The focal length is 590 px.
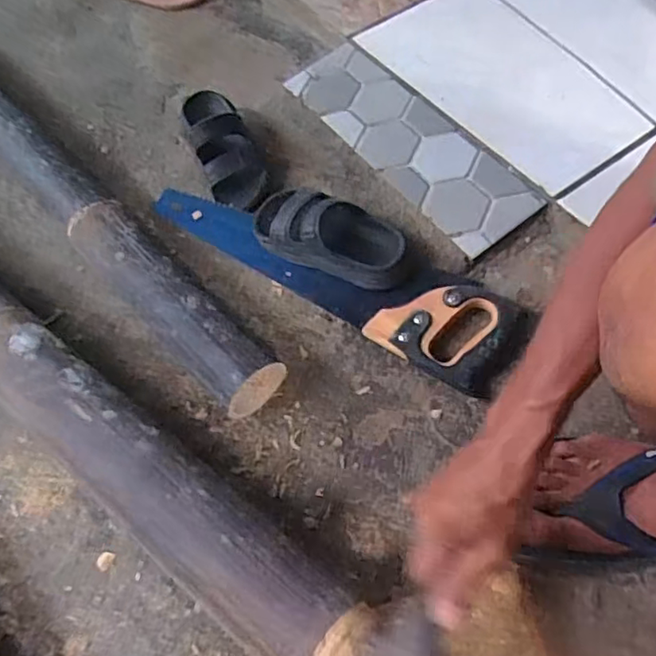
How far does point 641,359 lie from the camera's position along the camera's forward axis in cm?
20.8

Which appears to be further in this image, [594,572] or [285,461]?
[285,461]

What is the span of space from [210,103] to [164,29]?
0.886 feet

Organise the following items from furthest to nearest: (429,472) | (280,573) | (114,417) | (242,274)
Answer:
(242,274) → (429,472) → (114,417) → (280,573)

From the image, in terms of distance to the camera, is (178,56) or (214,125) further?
(178,56)

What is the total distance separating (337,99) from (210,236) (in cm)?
26.6

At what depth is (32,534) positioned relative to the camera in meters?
0.59

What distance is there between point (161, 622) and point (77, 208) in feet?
1.48

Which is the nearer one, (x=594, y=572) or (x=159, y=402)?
(x=594, y=572)

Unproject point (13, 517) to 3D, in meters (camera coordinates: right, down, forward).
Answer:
(-0.307, 0.183, 0.602)

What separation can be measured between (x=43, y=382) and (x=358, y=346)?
31.4cm

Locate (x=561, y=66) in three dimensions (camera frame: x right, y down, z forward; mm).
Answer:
(311, -348, 758)

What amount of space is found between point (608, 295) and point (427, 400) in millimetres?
405

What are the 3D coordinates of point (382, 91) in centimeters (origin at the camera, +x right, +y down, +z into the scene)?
(7.4, -32.3, 78.8)

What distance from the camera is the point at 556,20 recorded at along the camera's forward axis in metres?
0.79

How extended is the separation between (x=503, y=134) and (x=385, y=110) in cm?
15.8

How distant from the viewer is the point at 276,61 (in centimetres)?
86.2

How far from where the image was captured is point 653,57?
75.4cm

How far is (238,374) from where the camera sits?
0.58m

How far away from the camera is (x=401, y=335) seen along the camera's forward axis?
0.64m

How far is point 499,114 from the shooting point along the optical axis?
73.8 cm

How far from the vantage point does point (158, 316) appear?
0.62 m

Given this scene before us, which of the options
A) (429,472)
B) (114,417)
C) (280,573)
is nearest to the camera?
(280,573)
